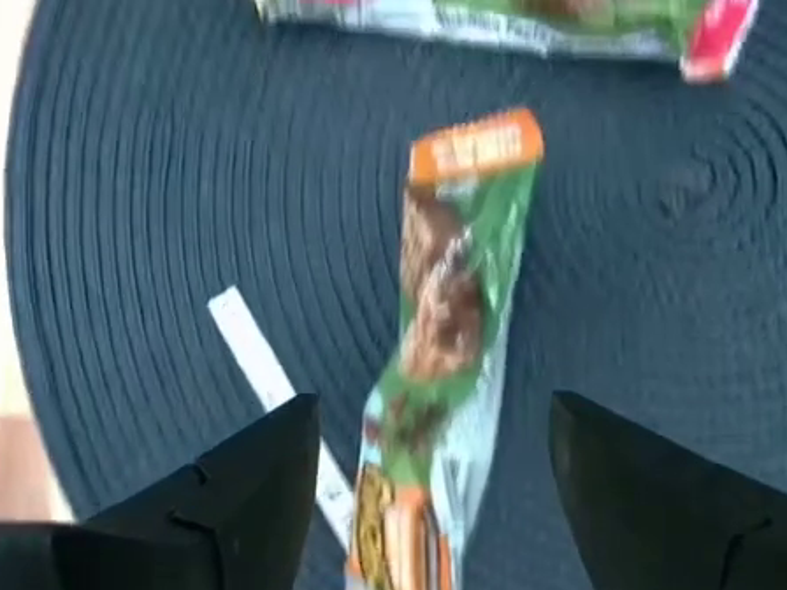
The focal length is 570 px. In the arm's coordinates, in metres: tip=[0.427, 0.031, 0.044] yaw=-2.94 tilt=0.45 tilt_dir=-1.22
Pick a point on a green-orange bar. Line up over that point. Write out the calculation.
Green-orange bar: pixel (433, 352)
Spot straight below the gripper: (436, 414)
Offset right in the image ≈ 0.000 m
Offset up in the image ≈ 0.013 m
Image right, in the arm's axes = (cos(yaw), sin(yaw)) = (cos(-2.94), sin(-2.94)) = (-0.980, -0.200)
Image up, in the arm's axes = (-sin(yaw), cos(yaw)) = (0.200, -0.980)
Move = offset right · image right + offset up · image up = 0.000 · (-0.980, -0.200) + 0.013 · (0.200, -0.980) = (0.003, -0.013) m
Target = tip + move = (0.427, 0.031) + (0.003, -0.013) = (0.430, 0.018) m
Length of the move = √(0.003² + (-0.013)²) = 0.013 m
Lined up already (within 0.02 m)? 0.013 < 0.02, so yes
